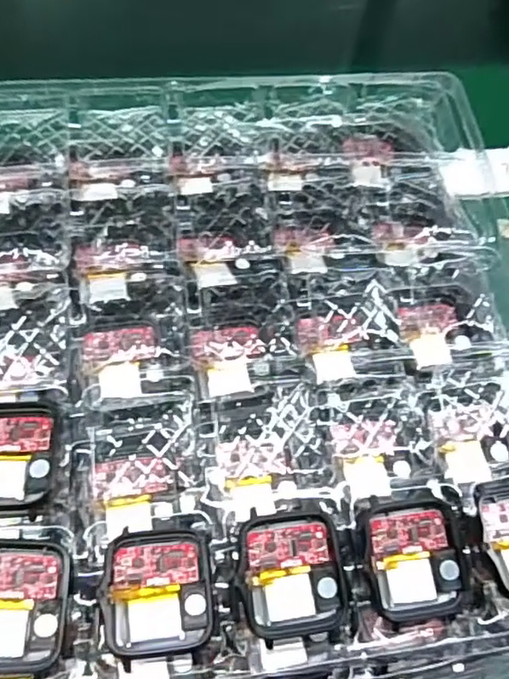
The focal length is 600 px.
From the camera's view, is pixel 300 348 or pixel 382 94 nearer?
pixel 300 348

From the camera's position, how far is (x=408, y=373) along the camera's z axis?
0.866ft

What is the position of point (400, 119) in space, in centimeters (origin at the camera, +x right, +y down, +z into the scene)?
(8.1, -12.0, 33.9)

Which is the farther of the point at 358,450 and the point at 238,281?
the point at 238,281

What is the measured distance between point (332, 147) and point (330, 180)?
0.023 m

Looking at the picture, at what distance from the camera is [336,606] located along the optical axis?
0.209m

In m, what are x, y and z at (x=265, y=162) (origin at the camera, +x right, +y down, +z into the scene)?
(0.006, -0.089, 0.312)

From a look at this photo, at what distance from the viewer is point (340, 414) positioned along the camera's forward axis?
0.815 ft

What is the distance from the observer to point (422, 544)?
0.724 ft

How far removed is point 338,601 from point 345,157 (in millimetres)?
220

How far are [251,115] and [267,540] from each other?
0.228 meters

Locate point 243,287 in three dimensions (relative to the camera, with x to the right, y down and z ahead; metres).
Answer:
(-0.005, -0.023, 0.276)

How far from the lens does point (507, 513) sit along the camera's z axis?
0.232 meters

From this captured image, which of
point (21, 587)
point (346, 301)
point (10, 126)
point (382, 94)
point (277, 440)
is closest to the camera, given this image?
point (21, 587)

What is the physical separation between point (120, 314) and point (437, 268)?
151mm

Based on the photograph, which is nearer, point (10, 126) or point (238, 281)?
point (238, 281)

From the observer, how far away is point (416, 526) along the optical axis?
22.2 centimetres

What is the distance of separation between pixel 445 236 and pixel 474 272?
0.93 inches

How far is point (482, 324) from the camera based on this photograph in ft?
0.897

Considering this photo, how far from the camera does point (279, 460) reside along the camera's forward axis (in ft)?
0.777

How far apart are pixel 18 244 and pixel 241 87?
14.5cm

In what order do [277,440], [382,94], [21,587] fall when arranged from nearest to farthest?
[21,587]
[277,440]
[382,94]

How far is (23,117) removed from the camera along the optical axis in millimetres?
318
